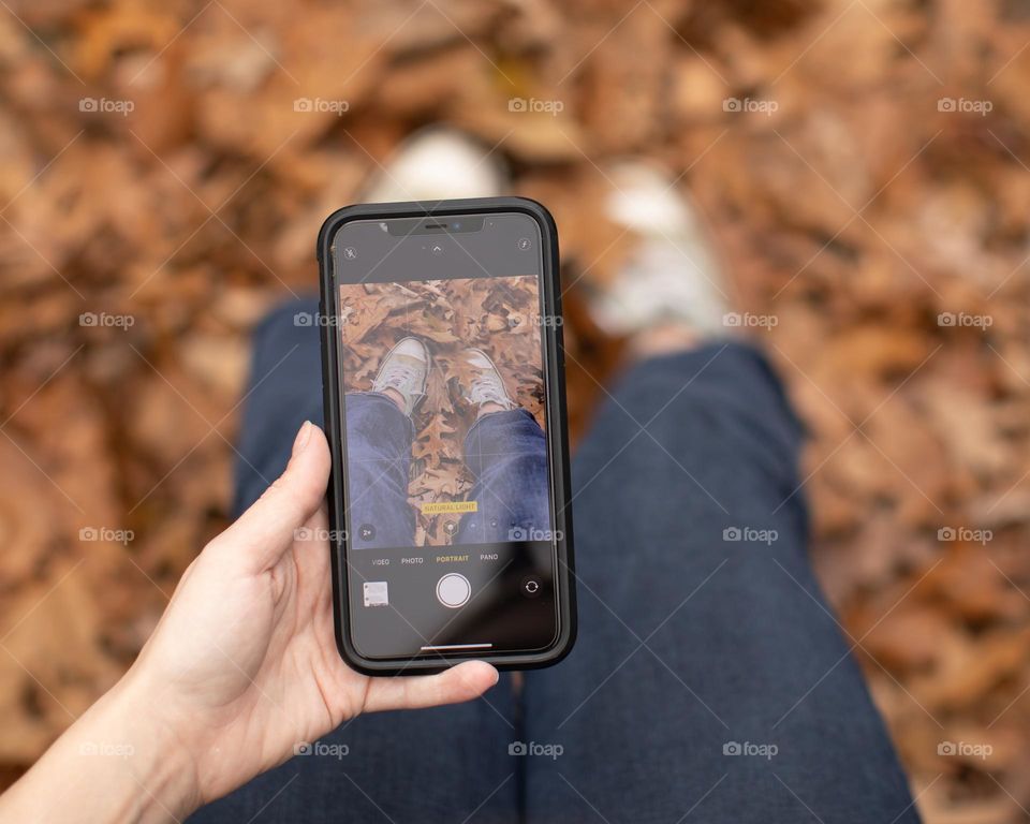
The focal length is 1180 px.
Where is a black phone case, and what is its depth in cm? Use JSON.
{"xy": [552, 423], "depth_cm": 38.7}
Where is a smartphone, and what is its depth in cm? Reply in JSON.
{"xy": [446, 436], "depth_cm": 38.3}
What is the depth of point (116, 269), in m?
0.543
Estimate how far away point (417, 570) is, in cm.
38.2
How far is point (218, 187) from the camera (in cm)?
56.2
